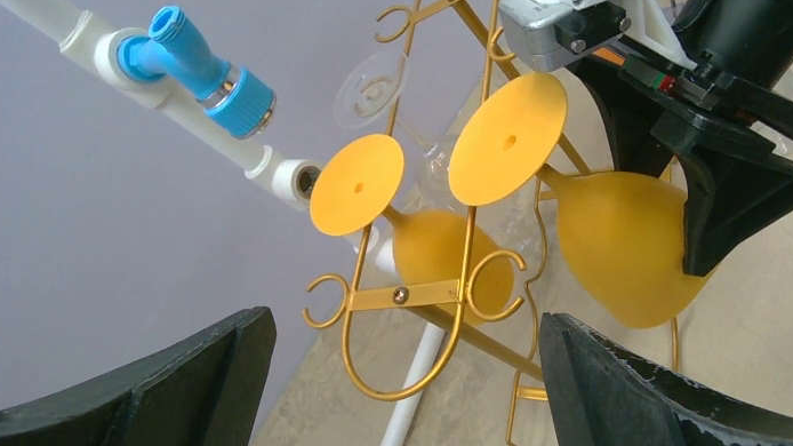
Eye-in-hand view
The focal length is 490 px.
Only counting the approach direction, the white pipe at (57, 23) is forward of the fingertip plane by 22 cm.
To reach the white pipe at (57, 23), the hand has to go left.
